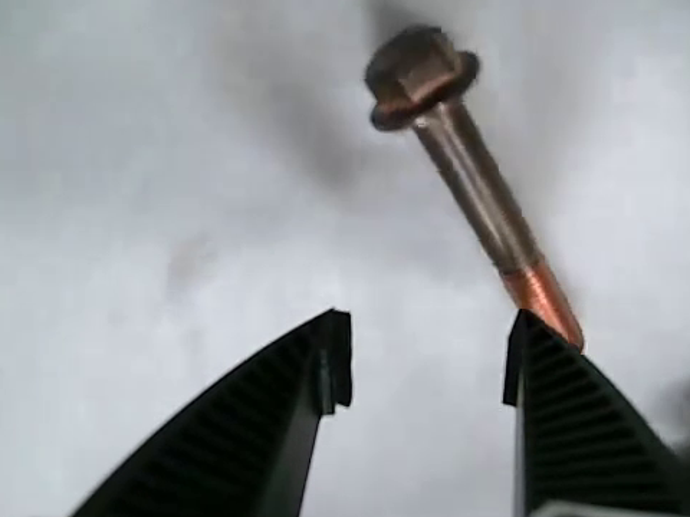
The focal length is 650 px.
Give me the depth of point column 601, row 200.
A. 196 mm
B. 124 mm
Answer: B
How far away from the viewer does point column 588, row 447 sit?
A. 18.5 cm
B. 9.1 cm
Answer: B
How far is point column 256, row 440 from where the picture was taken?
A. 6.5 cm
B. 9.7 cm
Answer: B
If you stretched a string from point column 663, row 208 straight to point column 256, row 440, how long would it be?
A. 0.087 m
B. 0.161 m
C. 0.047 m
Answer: A
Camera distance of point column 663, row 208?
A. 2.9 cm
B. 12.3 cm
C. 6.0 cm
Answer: B
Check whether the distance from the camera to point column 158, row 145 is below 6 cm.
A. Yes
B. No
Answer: B
